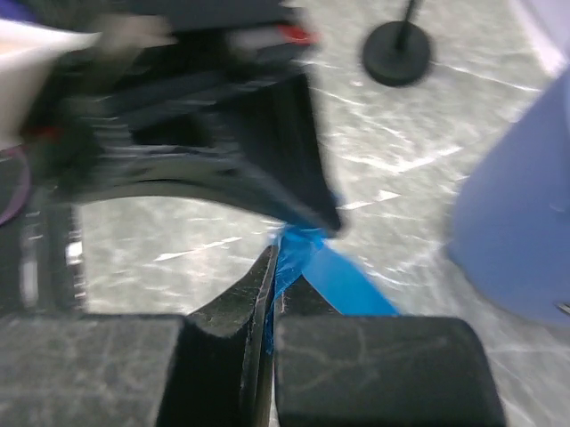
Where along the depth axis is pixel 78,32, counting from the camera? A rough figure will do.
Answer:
~8 centimetres
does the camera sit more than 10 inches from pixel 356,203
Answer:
yes
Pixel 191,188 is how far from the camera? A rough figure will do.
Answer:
~13 centimetres
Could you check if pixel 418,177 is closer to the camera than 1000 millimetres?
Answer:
yes
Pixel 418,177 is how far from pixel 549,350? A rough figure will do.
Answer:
~25 centimetres
